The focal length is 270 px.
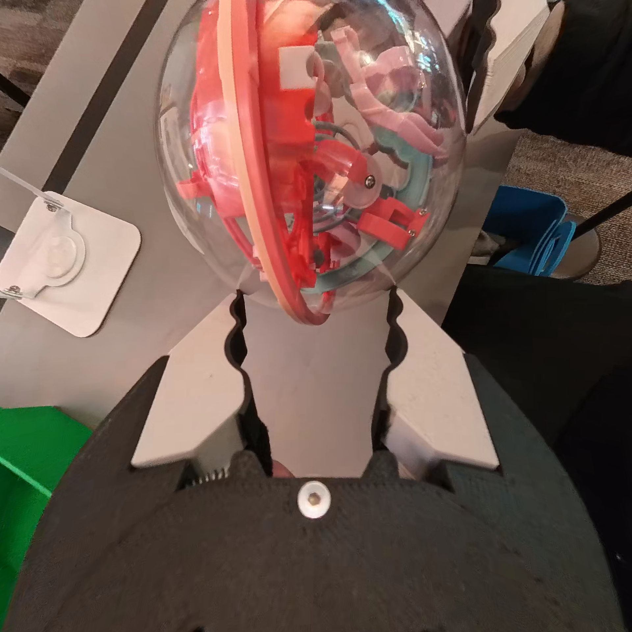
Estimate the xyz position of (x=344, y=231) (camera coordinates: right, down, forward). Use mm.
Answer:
(10, -30, 94)

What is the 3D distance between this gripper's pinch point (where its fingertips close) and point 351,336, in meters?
0.142

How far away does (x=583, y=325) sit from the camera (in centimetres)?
25.5

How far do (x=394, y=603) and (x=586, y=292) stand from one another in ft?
1.202

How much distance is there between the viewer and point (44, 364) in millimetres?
364

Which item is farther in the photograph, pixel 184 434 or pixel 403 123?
pixel 403 123

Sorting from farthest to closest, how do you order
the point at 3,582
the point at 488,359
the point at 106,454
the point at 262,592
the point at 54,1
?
the point at 54,1
the point at 3,582
the point at 488,359
the point at 106,454
the point at 262,592

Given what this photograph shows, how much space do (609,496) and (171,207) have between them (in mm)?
327

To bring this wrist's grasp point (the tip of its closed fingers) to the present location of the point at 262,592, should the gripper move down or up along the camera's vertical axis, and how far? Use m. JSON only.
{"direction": "down", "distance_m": 0.056}

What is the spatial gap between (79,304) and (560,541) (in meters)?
0.489

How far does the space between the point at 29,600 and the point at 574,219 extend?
4.054 feet

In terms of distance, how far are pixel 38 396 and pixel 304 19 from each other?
1.653ft

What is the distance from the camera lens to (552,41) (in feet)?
0.600

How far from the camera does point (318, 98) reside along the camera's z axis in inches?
3.26

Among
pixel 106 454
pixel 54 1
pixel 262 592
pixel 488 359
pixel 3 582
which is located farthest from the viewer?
pixel 54 1

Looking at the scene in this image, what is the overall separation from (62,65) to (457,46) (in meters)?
0.661

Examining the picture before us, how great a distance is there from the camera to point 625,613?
6.22 inches

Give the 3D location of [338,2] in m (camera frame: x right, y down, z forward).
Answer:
(0.007, -0.099, 0.084)

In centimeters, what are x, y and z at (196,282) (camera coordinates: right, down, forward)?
(-15.1, -4.3, 33.5)

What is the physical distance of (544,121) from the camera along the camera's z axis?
228 mm

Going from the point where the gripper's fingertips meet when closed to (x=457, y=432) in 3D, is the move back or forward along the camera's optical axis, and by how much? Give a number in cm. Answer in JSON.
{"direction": "back", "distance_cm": 8.7}

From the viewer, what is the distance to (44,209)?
1.329ft

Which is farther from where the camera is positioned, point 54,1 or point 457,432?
point 54,1

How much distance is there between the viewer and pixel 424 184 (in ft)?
0.331

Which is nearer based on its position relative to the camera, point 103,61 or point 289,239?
point 289,239

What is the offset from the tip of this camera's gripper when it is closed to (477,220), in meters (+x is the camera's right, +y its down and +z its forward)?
(0.167, -0.083, 0.123)

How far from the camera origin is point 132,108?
16.02 inches
